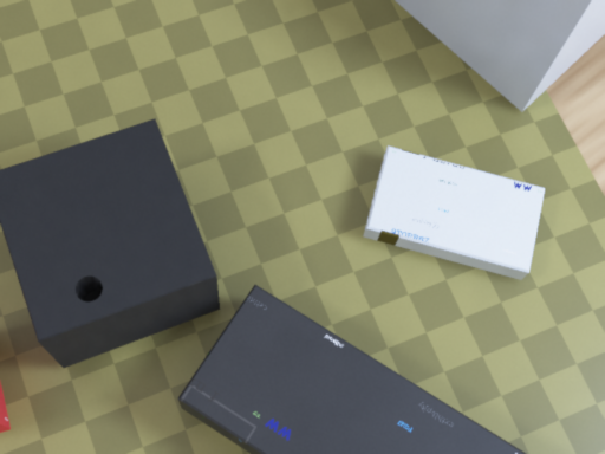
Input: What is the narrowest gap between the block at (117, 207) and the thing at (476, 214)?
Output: 6.5 cm
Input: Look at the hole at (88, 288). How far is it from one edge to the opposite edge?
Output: 0.9 cm
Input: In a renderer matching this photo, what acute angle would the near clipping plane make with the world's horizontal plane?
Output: 20 deg
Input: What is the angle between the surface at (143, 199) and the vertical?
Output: 90 deg
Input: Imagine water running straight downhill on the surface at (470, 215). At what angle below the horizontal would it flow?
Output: 0 deg
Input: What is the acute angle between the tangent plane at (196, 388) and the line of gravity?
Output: 89 deg
